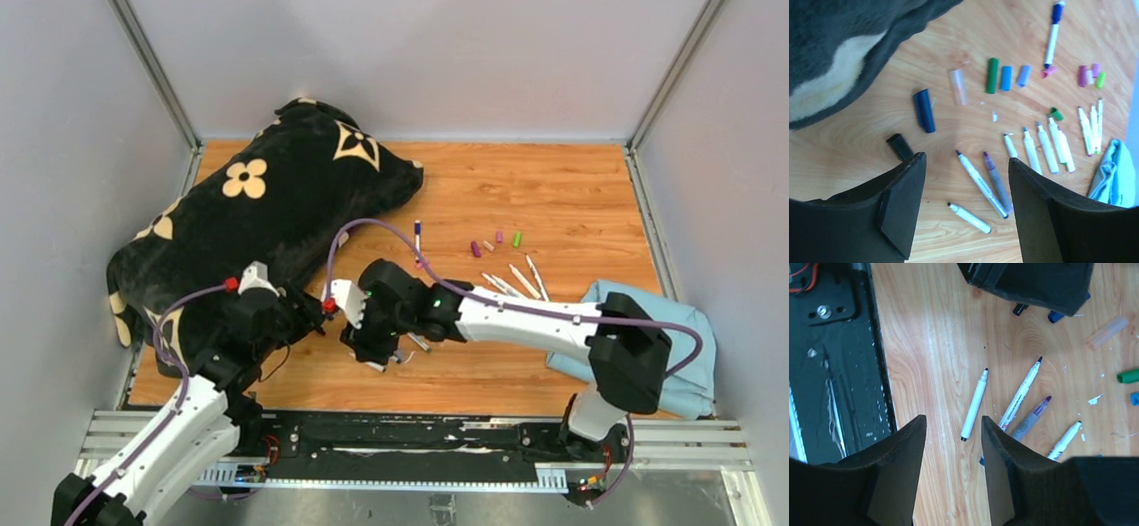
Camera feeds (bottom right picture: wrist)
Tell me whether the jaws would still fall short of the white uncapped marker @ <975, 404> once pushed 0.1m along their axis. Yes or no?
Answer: no
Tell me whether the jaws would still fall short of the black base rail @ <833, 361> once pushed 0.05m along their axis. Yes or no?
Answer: yes
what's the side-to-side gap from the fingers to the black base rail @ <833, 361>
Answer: 5.8in to the left
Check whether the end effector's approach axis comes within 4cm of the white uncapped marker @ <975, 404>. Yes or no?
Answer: no
